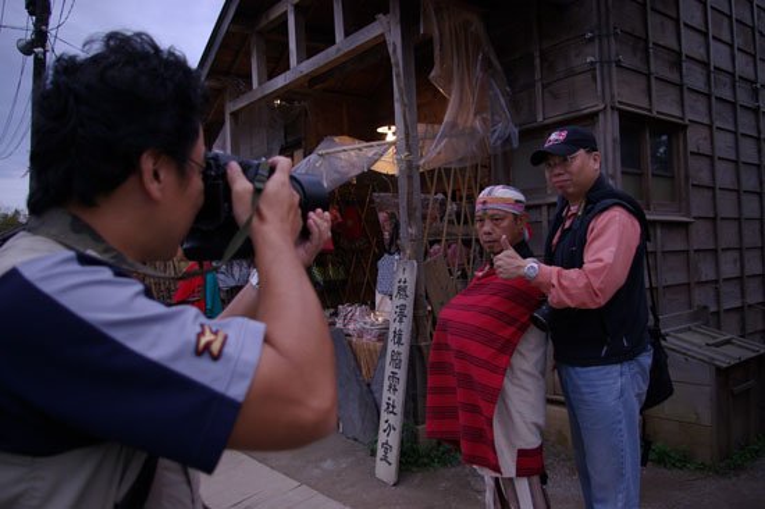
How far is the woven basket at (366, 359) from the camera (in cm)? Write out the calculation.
Endpoints: (368, 340), (368, 381)
Actual size ≈ 34.5 cm
Size in the image = 381 - 340 = 41 px
Focal length ≈ 540 px
Depth = focal length * actual size / size in the image = 540 * 34.5 / 41 = 454.4 cm
